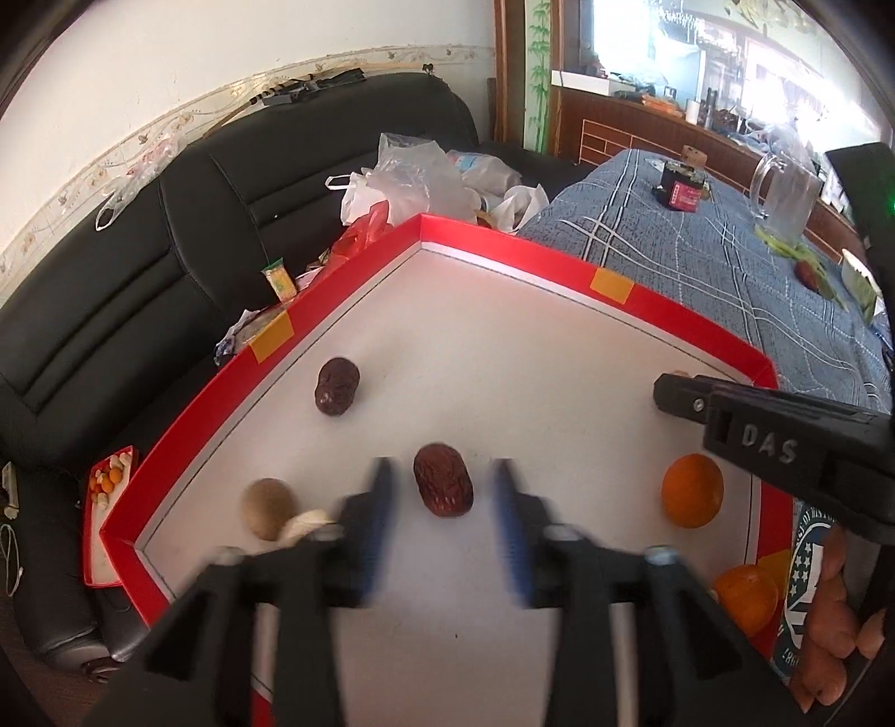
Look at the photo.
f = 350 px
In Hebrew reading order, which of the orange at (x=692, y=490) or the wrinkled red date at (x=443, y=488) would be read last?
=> The wrinkled red date.
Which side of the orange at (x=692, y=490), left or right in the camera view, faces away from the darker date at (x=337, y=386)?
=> Right.
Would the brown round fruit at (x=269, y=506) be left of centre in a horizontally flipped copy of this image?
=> No.
